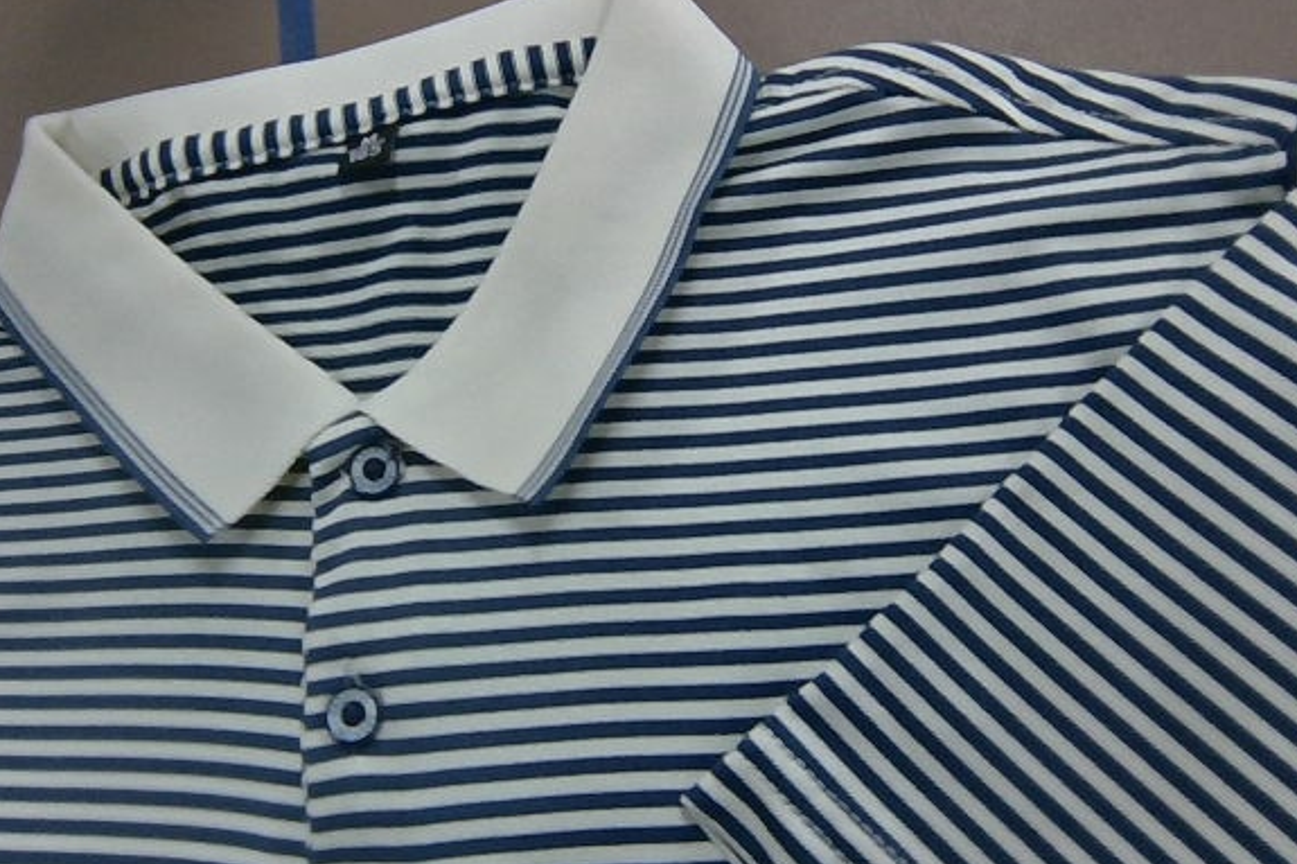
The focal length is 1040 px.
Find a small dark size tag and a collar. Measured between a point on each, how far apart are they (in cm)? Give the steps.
Small dark size tag: at (368, 152), depth ≈ 24.6 cm
Collar: at (188, 389), depth ≈ 23.5 cm
Gap in the image plane ≈ 6.7 cm
Depth gap = 24.6 - 23.5 = 1.1 cm
Total distance = √(gap in the image plane² + depth gap²) = √(6.7² + 1.1²) = 6.8 cm
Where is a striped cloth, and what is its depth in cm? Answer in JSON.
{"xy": [914, 580], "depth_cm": 19.7}
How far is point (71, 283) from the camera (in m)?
0.245
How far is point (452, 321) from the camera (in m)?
0.234
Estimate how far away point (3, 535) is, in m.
0.241
